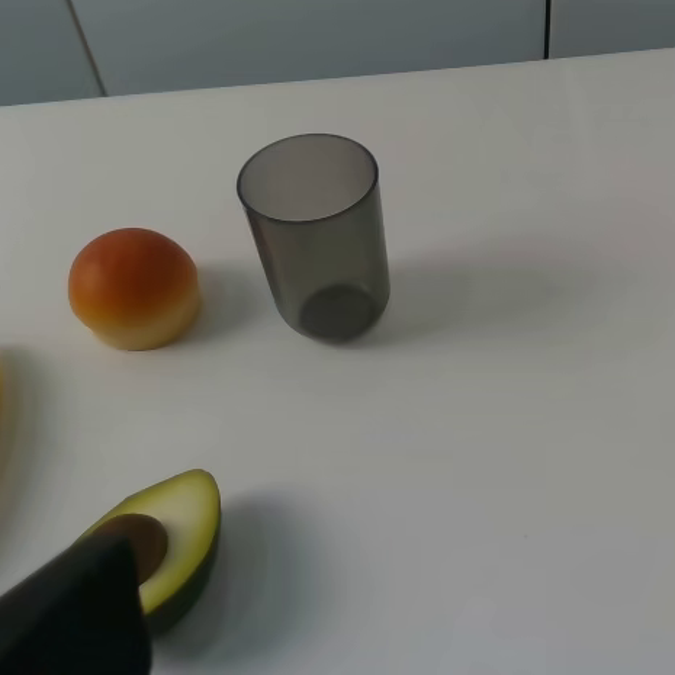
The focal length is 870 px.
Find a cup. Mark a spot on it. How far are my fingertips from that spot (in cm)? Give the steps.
Where the fingertips would meet: pixel (484, 557), depth ≈ 12.0 cm
Cup: pixel (314, 237), depth ≈ 40.6 cm
Forward = object depth − fingertip depth = 40.6 − 12.0 = 28.6 cm
Right of the fingertips ≈ -6.8 cm
Down from the fingertips ≈ -7.5 cm
Straight-line distance = √(forward² + right² + down²) = √(28.6² + (-6.8)² + (-7.5)²) = 30.3 cm
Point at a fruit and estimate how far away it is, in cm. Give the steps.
Position in the image: (135, 288)
Edge pixels: (90, 242), (182, 334)
Apparent size = √((182 − 90)² + (334 − 242)²) = 130 px
True size ≈ 6.7 cm
Depth = focal length × true size ÷ apparent size = 870 × 6.7 ÷ 130 = 44.8 cm
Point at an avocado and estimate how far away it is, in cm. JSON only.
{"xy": [172, 537], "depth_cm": 37.1}
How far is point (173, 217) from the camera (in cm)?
55.5
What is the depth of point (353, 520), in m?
0.410
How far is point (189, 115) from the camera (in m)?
0.627
